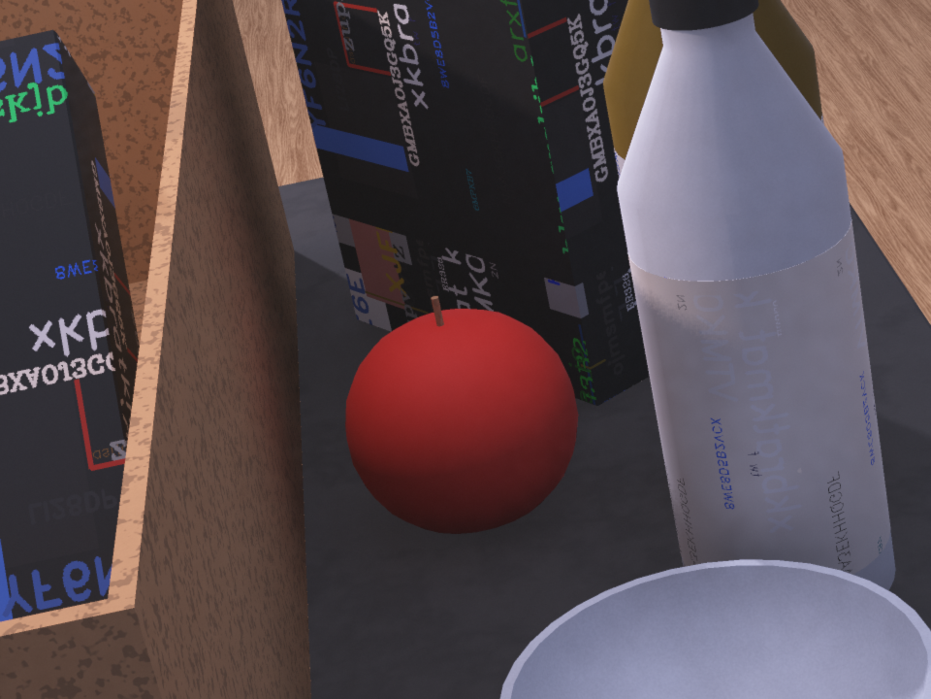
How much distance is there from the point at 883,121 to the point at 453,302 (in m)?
2.412

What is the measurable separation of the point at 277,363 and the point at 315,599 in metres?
0.113

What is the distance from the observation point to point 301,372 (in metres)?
0.889

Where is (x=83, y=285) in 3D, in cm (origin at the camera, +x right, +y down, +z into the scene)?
(-11.2, -1.9, 63.1)

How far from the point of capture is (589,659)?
616 millimetres

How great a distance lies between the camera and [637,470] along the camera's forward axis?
0.759 m

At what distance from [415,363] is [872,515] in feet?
0.523

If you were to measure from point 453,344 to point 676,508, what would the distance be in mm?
100

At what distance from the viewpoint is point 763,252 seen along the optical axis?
23.46 inches

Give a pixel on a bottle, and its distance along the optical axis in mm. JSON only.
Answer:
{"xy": [752, 306], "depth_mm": 602}

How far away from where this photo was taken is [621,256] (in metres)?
0.799

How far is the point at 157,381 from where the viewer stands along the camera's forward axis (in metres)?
0.488

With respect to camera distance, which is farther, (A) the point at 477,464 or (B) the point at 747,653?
(A) the point at 477,464

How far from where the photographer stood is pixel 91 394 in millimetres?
624

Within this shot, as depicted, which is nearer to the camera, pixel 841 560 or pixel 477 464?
pixel 841 560

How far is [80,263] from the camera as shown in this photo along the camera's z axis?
2.077 ft

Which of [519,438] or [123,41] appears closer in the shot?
[519,438]

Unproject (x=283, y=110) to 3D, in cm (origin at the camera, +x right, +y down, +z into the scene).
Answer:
(-32.0, -42.1, 377.4)
